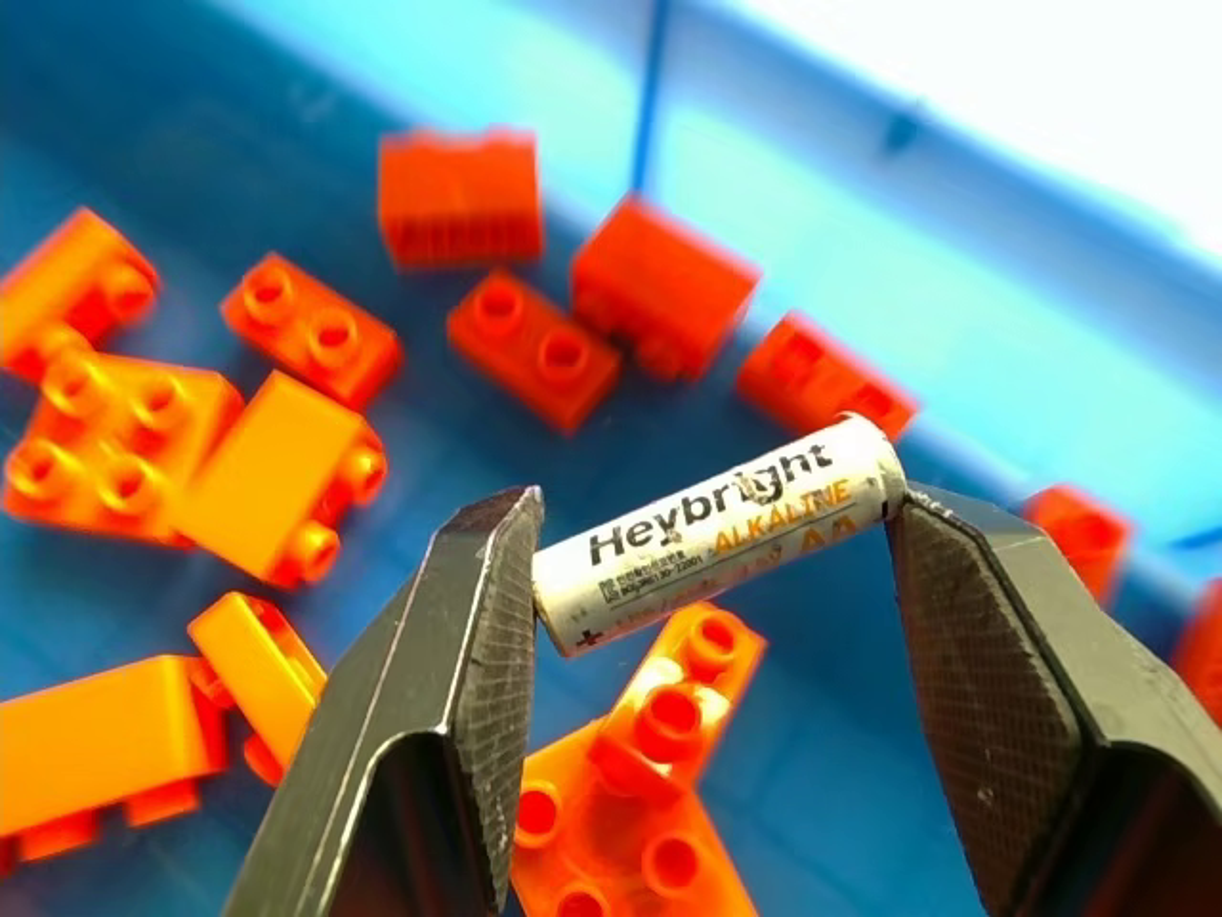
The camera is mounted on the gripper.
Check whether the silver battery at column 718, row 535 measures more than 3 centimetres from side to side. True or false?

False.

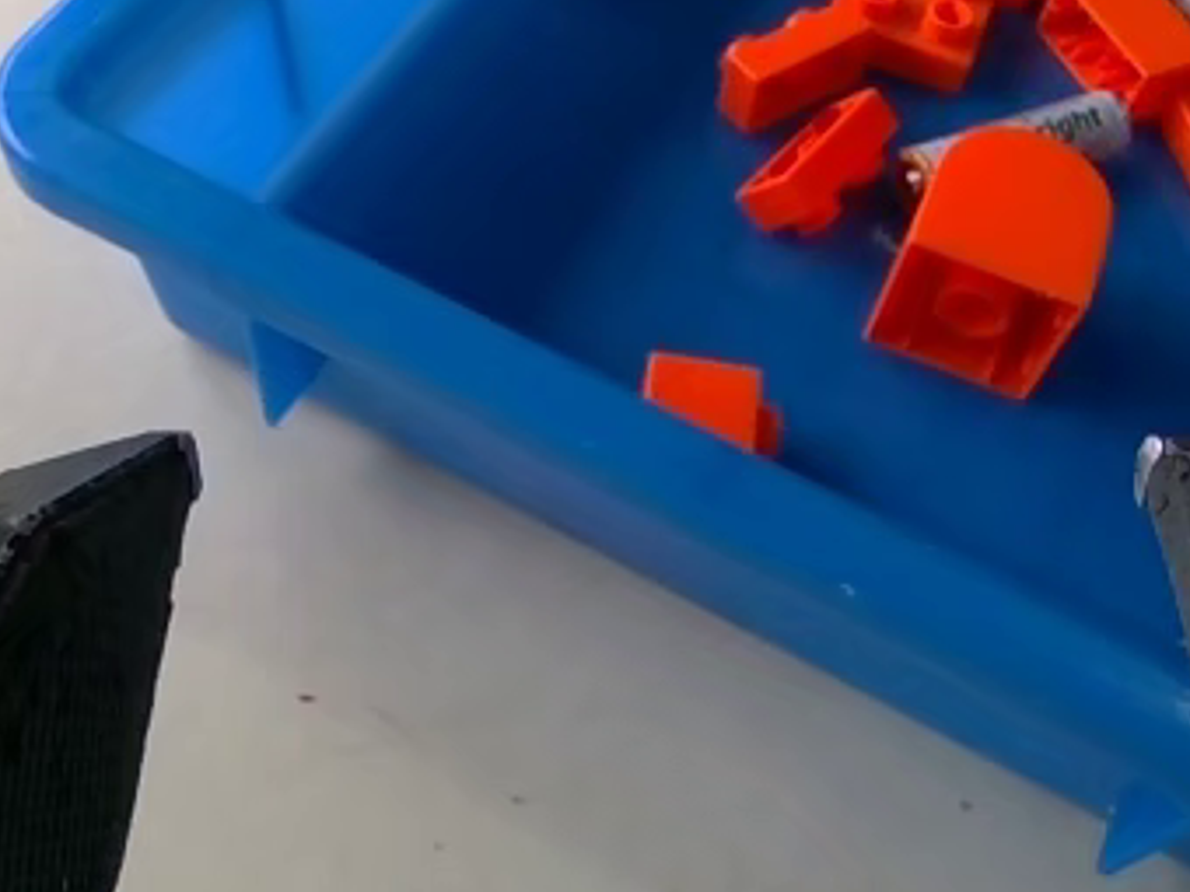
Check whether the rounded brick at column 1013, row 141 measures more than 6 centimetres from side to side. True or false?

False.

